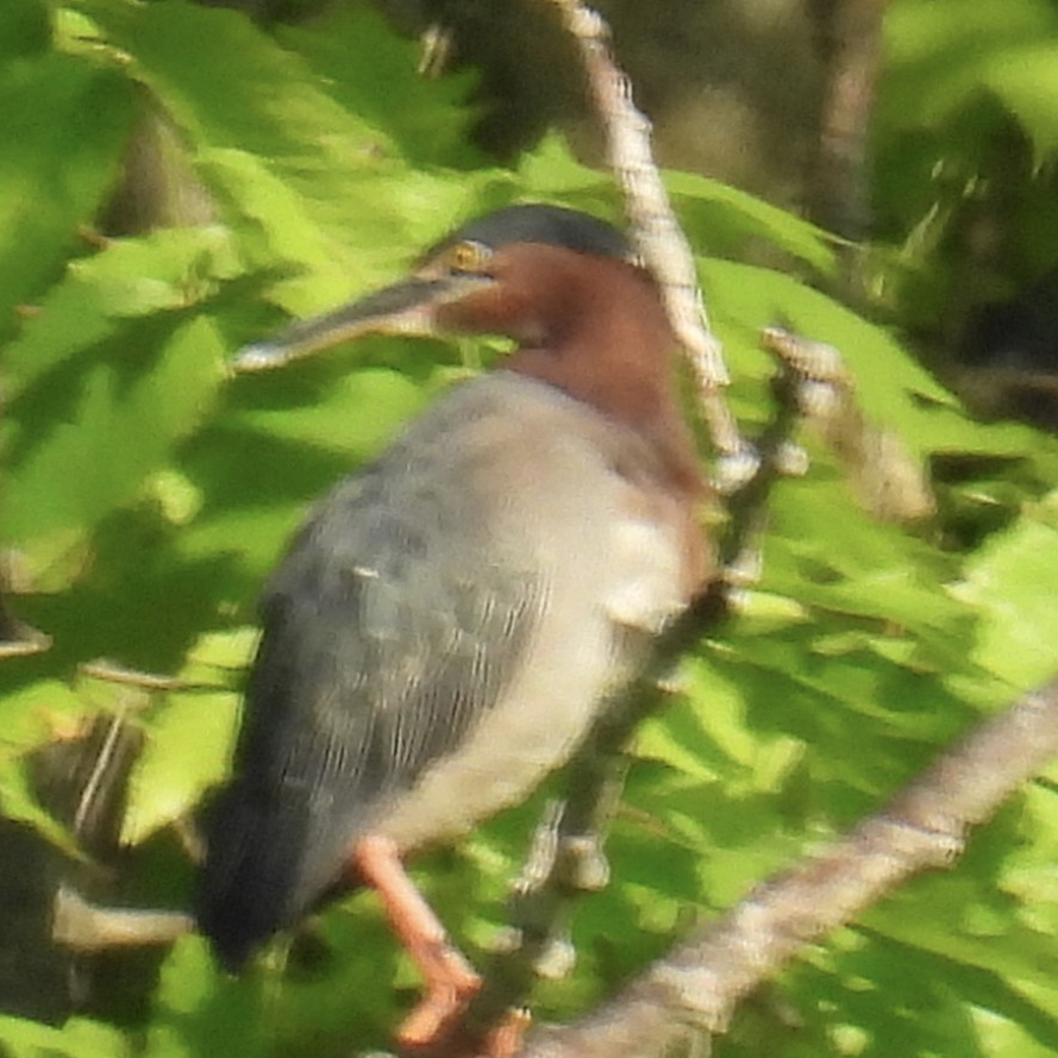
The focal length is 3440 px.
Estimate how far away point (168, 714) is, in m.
1.08
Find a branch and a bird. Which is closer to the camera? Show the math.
Branch: at (634, 705), depth ≈ 83.5 cm
Bird: at (458, 587), depth ≈ 110.9 cm
Depths: 83.5 < 110.9
Closer to the camera: branch
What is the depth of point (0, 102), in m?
0.95
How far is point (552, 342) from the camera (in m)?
1.19
